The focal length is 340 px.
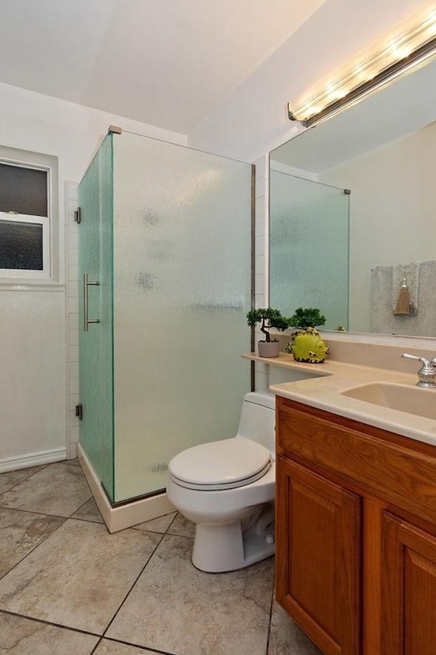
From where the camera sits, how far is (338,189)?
1598 mm

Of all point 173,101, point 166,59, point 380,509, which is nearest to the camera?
point 380,509

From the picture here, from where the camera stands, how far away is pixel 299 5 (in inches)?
64.4

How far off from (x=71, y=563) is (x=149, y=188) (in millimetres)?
1764

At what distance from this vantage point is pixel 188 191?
1.91 m

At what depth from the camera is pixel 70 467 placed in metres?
2.36

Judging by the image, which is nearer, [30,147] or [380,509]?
[380,509]

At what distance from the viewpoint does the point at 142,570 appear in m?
1.41

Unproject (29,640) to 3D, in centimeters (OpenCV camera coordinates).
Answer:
(-62, 102, 109)

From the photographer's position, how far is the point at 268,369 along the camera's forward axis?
6.60 ft

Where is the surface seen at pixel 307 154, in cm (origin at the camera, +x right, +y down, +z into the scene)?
(44, -85, 174)

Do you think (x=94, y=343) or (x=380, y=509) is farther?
(x=94, y=343)

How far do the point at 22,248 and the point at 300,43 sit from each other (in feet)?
6.78

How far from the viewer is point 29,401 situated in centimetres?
234

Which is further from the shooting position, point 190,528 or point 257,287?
point 257,287

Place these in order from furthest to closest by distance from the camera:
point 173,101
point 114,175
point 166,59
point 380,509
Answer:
point 173,101
point 166,59
point 114,175
point 380,509

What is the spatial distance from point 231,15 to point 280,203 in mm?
883

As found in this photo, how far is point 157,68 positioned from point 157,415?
199 centimetres

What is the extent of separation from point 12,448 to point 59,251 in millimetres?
1387

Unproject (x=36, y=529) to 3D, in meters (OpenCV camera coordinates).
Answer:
(-0.90, 1.00, 1.67)

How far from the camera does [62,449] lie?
2.46 metres

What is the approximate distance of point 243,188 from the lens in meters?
2.08

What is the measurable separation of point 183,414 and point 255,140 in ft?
5.40
